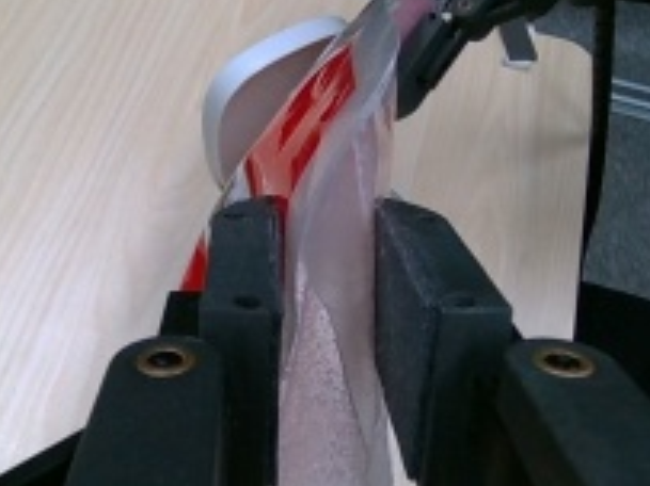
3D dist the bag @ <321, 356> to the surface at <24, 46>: 457 millimetres.
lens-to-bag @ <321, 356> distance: 108 millimetres.
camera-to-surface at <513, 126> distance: 478 millimetres.
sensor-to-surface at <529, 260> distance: 427 millimetres.
